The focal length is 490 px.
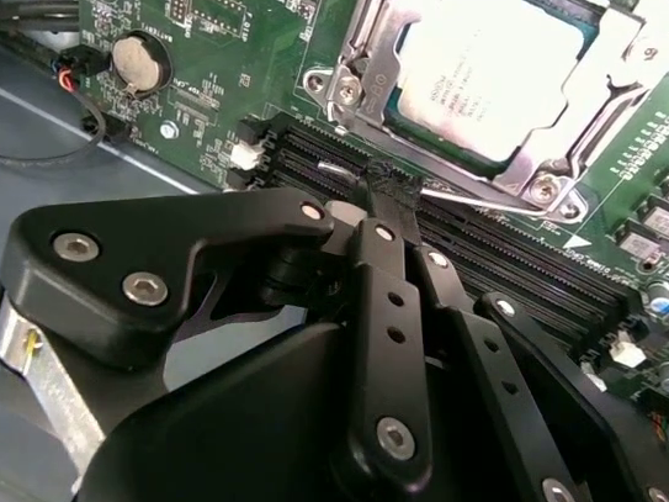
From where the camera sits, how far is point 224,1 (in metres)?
0.158

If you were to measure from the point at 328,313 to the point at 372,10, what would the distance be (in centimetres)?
8.9

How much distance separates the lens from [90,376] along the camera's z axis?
68 mm

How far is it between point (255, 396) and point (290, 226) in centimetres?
4.3

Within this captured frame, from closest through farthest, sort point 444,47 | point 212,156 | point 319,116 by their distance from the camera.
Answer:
1. point 444,47
2. point 319,116
3. point 212,156

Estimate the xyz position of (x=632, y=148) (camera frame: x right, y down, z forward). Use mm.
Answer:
(87, -30, 140)

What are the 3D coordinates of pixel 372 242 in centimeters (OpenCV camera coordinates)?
(0.9, -0.2, 11.3)

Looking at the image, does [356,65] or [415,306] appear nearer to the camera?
[415,306]

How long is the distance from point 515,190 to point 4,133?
19.5 cm

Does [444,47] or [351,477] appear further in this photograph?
[444,47]

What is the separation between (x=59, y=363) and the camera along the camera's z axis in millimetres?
68

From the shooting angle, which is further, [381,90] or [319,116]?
[319,116]

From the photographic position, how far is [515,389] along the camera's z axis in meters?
0.085

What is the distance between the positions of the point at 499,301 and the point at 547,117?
5.7 centimetres

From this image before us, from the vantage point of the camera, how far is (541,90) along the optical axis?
13.3 cm

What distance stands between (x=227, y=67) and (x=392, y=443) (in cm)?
14.8

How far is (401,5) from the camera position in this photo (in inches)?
5.27

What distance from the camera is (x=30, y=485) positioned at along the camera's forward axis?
0.118 meters

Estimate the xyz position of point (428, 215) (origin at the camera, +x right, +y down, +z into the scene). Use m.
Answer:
(0.034, -0.013, 0.176)

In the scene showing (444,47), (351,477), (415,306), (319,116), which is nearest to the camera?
(351,477)

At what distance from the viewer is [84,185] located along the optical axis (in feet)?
0.616

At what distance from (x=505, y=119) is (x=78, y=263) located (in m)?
0.119

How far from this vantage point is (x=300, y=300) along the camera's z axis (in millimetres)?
113
